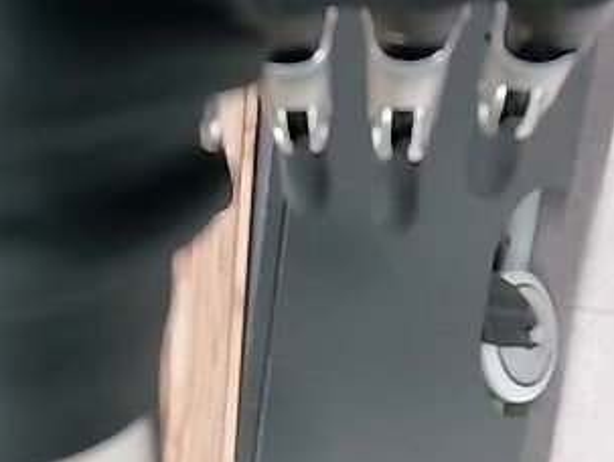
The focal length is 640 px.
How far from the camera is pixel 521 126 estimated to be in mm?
186

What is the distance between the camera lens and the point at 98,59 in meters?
0.05

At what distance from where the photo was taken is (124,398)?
77 mm

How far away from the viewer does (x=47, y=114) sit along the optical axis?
5.2 cm

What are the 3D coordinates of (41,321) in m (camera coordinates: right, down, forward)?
(-0.026, 0.009, 0.062)

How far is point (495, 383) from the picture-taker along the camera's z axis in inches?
16.74

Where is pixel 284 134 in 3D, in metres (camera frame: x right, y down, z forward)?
(-0.005, -0.022, 0.157)

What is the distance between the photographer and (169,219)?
6.5 centimetres

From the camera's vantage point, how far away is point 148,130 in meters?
0.06

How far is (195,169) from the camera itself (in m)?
0.07

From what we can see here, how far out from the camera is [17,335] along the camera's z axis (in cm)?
6.3

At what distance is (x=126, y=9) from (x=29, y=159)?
0.045ft

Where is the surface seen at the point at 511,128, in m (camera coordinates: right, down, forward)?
(0.056, -0.027, 0.185)
